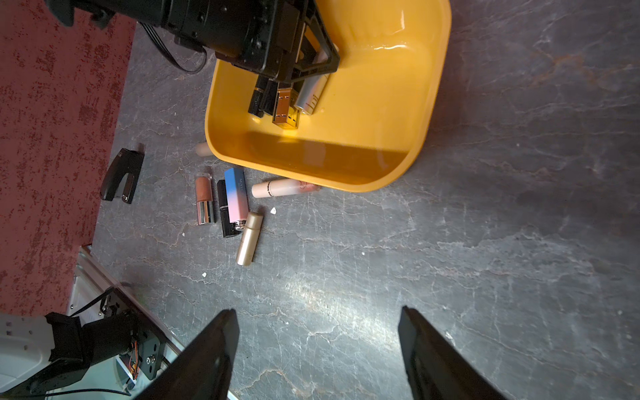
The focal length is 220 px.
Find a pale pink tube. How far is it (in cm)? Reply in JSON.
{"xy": [285, 186], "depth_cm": 26.9}
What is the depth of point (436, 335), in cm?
7.7
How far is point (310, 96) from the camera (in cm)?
25.8
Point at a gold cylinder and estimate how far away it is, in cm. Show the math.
Location: (254, 218)
Edges: (242, 265), (256, 213)
Apparent size = √((256 − 242)² + (265 − 213)²) = 54 px
Actual size ≈ 6.6 cm
Distance from the camera = focal length × actual size ÷ apparent size = 220 × 6.6 ÷ 54 = 26.9 cm
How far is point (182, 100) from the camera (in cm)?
41.4
